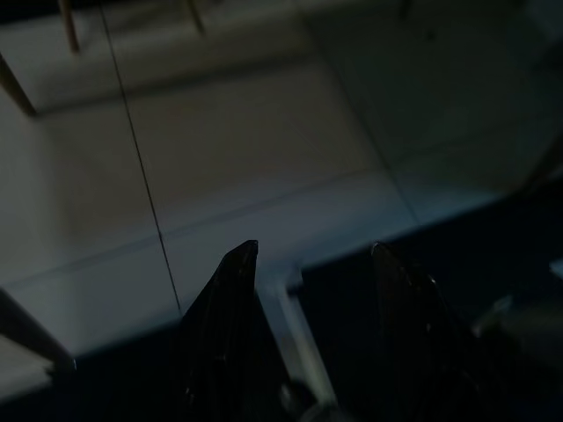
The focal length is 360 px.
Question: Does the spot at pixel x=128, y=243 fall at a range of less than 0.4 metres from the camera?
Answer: no

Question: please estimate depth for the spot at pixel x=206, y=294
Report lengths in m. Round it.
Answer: roughly 0.08 metres

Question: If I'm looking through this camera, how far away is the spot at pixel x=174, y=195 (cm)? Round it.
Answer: roughly 88 centimetres

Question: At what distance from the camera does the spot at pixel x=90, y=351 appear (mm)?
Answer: roughly 738 millimetres

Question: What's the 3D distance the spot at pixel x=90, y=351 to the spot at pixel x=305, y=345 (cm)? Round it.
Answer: roughly 45 centimetres

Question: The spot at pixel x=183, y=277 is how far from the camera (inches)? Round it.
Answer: roughly 32 inches

